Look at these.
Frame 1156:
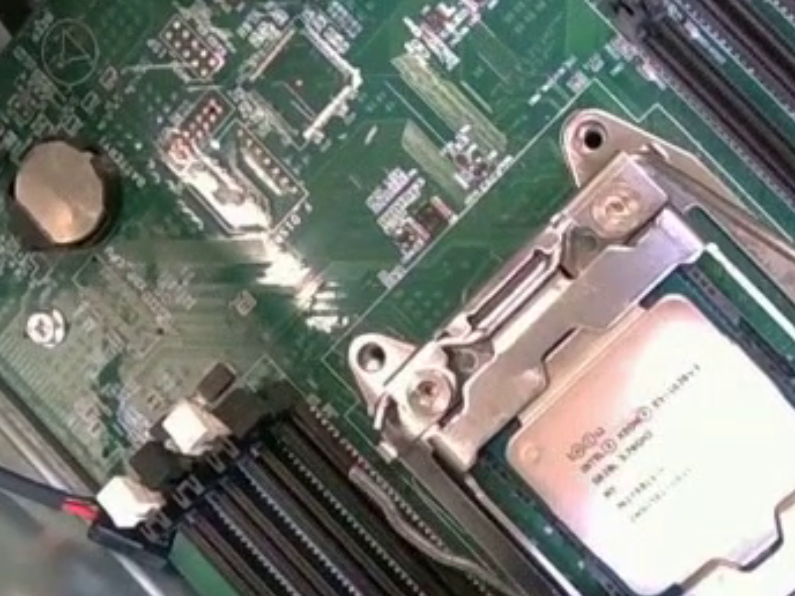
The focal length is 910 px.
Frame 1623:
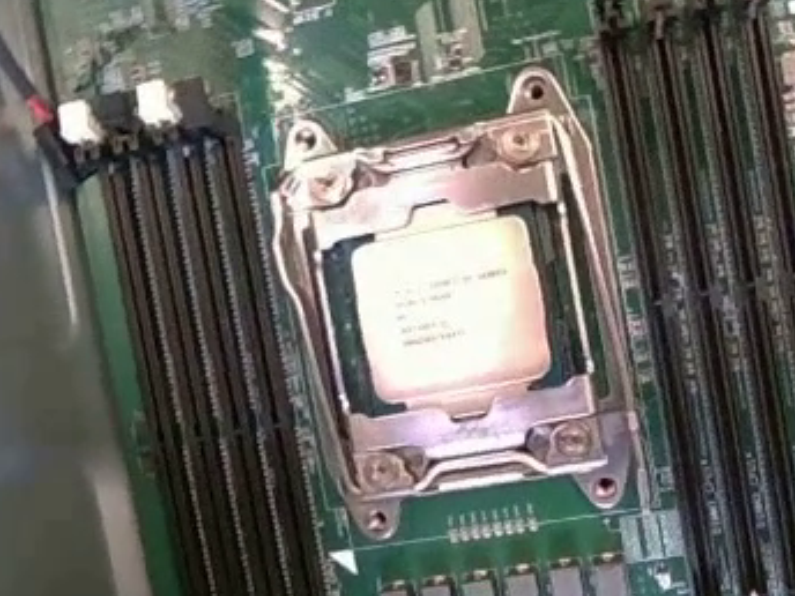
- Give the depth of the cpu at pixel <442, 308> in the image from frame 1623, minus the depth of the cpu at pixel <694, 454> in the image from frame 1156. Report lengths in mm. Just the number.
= 56
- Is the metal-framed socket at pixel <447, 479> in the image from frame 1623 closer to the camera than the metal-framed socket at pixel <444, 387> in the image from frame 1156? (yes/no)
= No.
